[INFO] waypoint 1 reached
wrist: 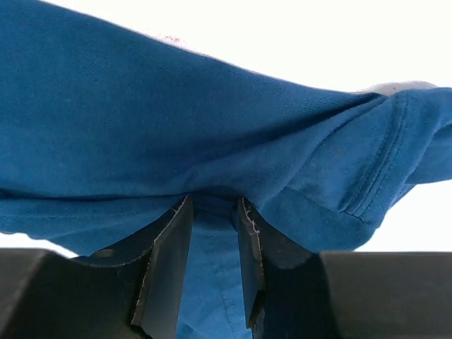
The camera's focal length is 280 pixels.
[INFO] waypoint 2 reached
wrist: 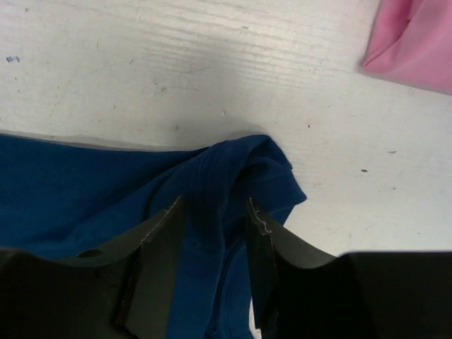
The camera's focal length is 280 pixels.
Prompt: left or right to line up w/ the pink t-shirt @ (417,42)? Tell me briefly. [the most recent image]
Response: My answer: right.

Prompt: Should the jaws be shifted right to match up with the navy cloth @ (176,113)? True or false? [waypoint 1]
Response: False

